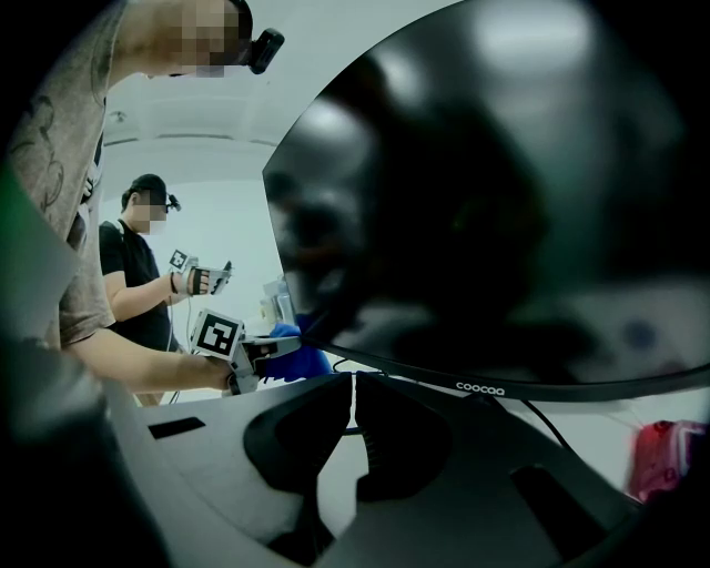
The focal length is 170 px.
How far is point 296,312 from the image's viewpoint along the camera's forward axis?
0.316 m

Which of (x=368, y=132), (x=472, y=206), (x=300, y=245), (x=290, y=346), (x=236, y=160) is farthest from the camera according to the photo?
(x=236, y=160)

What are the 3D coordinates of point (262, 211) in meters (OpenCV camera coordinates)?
(-1.225, -0.997, 1.935)

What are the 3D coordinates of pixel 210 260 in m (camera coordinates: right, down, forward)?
(-1.620, -0.300, 1.517)

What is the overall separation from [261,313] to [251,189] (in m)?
1.827

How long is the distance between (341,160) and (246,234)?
2.170 m

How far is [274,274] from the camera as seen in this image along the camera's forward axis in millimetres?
2025

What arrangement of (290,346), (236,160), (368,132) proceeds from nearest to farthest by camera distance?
(368,132) < (290,346) < (236,160)

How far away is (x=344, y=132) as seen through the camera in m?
0.134

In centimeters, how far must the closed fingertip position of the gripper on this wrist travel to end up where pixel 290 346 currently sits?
23.7

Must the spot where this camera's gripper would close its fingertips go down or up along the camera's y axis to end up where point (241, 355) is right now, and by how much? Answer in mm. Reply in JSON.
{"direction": "down", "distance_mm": 55}

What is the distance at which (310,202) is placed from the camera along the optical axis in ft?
0.653

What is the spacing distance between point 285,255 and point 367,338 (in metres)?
0.202

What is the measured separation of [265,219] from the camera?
1957mm

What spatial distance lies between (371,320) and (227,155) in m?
3.008

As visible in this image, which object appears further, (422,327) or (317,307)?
(317,307)

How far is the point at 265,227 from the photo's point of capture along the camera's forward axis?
195.7 centimetres

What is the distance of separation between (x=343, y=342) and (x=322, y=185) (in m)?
0.209

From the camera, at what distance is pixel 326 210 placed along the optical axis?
18.2 centimetres

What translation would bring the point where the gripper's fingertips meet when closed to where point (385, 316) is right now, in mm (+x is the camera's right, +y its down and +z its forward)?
(38, -22, 64)

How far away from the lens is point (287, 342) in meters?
0.301

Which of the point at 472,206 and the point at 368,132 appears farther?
the point at 368,132

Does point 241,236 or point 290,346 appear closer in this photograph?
point 290,346

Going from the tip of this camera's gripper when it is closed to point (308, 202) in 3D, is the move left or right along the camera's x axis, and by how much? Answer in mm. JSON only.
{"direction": "left", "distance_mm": 53}

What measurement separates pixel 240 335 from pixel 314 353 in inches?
6.24

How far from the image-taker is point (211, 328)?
0.662ft

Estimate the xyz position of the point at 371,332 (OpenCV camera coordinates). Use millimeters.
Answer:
(18, 53, 191)
